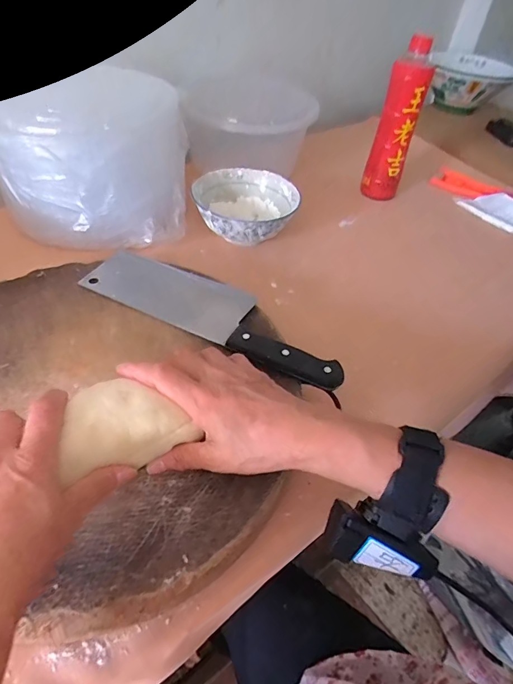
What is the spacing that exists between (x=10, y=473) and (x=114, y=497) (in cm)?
8.4

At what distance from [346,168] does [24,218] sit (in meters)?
0.75

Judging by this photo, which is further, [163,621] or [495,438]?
[495,438]

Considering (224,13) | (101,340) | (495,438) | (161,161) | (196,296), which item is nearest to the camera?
(101,340)

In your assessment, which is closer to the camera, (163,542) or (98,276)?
(163,542)

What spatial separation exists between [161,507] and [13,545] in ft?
0.34

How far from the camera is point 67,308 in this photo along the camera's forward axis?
42.4cm

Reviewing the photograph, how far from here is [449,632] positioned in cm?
88.8

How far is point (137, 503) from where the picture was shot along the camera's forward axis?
30.0cm

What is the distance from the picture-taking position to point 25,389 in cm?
36.2

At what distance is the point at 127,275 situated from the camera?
0.47 metres

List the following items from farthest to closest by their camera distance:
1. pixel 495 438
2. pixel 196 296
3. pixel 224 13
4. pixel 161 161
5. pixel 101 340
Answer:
pixel 495 438 > pixel 224 13 > pixel 161 161 > pixel 196 296 > pixel 101 340

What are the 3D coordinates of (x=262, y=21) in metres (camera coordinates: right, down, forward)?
(0.009, -0.514, 0.679)

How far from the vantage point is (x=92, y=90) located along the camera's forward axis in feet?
1.66

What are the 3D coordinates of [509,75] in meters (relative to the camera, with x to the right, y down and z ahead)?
(0.599, -0.632, 1.001)

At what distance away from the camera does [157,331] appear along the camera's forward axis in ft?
1.36

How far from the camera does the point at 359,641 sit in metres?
0.47

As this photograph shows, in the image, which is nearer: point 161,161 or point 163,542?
point 163,542

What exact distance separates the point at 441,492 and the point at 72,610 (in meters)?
0.24

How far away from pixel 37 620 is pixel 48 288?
305mm

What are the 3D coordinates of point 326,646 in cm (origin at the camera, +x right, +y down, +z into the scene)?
(7.8, 33.7, 46.8)

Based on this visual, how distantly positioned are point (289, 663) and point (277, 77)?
824 millimetres

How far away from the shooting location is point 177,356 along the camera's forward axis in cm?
33.1
